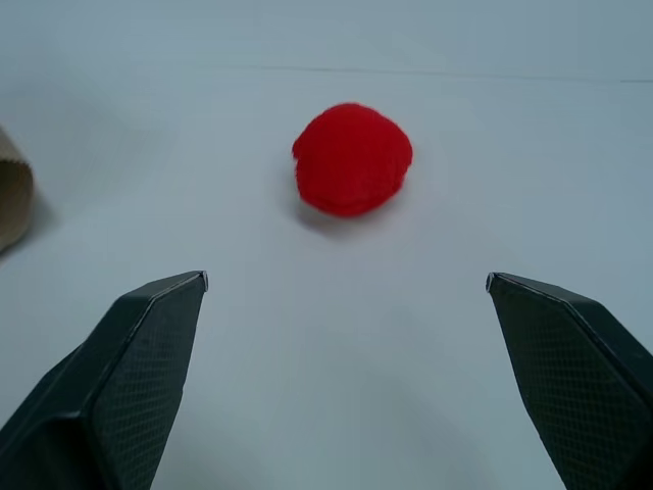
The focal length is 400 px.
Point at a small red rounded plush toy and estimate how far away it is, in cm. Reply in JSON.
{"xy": [354, 158], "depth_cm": 19.8}
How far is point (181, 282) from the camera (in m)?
0.086
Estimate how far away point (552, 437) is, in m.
0.074
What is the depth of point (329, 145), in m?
0.201
